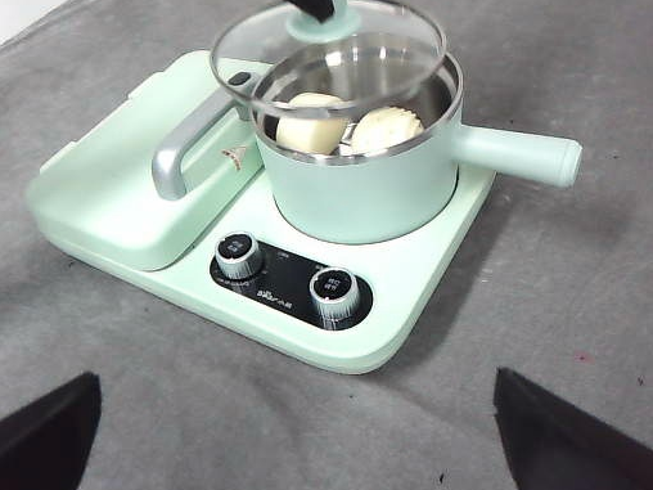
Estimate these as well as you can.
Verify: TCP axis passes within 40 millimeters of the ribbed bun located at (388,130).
Nope.
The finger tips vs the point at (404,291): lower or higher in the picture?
The finger tips are lower in the picture.
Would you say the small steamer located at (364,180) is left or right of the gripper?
Should be right.
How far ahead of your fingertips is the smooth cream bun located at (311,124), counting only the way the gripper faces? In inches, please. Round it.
About 13 inches along the axis.
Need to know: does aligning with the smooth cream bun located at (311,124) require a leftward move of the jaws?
Nope.
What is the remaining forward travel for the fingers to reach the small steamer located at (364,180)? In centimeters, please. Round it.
Close to 28 centimeters.
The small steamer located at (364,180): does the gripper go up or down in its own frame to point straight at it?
You'd move down.
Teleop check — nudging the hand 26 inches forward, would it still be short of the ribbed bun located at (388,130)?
Nope.
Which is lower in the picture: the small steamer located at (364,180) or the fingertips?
The fingertips are lower in the picture.
